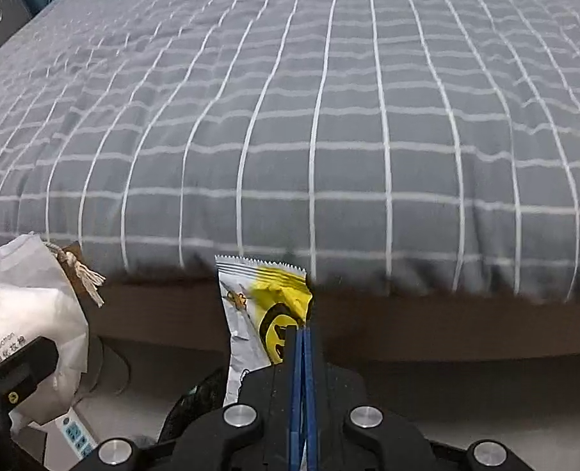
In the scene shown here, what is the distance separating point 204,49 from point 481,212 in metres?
0.346

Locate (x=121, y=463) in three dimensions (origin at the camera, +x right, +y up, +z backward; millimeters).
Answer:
(-33, -43, -61)

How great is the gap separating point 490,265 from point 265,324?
0.170 meters

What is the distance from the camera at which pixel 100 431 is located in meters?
0.681

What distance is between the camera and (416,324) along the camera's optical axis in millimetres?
344

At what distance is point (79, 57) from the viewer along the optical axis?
0.486 m

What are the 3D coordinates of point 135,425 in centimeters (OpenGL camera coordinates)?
(-31.4, -37.9, -68.3)

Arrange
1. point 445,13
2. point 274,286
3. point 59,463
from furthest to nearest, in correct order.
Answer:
point 59,463 > point 445,13 > point 274,286

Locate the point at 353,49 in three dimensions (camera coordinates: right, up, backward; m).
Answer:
(0.061, 0.184, -0.356)

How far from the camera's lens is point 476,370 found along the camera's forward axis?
0.617m

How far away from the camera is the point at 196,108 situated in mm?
325

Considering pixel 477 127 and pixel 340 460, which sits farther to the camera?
pixel 477 127

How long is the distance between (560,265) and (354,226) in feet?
0.492

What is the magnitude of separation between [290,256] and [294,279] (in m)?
0.116

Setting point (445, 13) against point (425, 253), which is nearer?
point (425, 253)

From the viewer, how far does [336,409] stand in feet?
0.273

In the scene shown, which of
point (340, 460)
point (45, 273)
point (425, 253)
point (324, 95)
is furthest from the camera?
point (324, 95)

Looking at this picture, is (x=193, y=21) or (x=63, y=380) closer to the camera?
(x=63, y=380)

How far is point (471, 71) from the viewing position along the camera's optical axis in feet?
0.999

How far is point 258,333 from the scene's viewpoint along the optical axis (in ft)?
0.483

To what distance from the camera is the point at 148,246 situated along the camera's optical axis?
0.914 feet

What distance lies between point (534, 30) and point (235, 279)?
1.492 feet

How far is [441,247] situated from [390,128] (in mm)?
90
